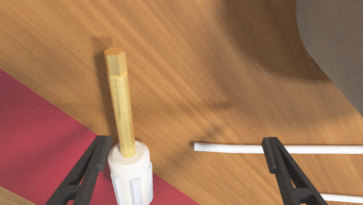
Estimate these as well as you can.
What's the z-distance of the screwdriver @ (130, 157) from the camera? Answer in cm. Roughly 13 cm.
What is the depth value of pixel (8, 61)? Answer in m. Roughly 0.11 m.
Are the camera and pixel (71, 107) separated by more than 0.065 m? Yep.
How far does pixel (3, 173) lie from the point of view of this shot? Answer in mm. Roughly 177 mm.
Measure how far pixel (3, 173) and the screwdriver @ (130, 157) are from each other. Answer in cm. Roughly 12 cm.
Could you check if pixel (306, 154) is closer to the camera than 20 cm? Yep.
